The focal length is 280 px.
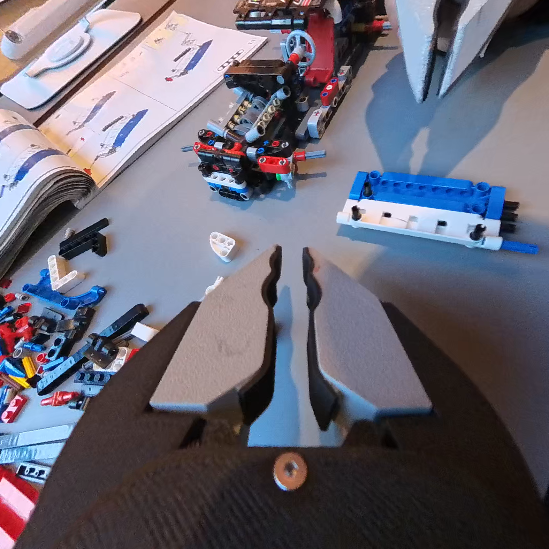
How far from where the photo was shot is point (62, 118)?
0.373 meters

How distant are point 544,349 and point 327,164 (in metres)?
0.175

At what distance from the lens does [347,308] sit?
3.57 inches

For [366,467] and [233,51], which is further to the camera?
[233,51]

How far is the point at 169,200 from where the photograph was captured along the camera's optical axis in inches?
9.99

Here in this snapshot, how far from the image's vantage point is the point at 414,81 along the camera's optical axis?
0.138 metres

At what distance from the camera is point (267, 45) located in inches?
12.47

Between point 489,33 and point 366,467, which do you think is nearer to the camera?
point 366,467

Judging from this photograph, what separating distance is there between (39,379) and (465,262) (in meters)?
0.289

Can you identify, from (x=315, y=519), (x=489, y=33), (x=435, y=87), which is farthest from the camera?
(x=435, y=87)

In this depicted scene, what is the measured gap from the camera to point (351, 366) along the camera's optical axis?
7.2 cm

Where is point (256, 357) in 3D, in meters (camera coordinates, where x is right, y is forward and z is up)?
(-0.004, 0.076, -0.022)

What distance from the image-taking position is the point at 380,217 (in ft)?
0.563

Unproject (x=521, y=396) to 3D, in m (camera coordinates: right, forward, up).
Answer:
(0.114, 0.121, -0.056)

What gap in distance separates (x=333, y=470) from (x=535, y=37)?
12.99 inches

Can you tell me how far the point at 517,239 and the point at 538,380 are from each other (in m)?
0.076

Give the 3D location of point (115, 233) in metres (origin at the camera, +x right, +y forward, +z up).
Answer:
(-0.137, 0.256, 0.036)

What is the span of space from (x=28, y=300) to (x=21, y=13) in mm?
340

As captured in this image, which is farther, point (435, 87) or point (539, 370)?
point (435, 87)

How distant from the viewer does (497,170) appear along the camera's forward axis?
17.0cm

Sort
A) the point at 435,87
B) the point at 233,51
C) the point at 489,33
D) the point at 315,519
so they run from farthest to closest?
the point at 233,51, the point at 435,87, the point at 489,33, the point at 315,519

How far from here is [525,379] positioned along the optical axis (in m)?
0.123

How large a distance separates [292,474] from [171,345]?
4.6cm
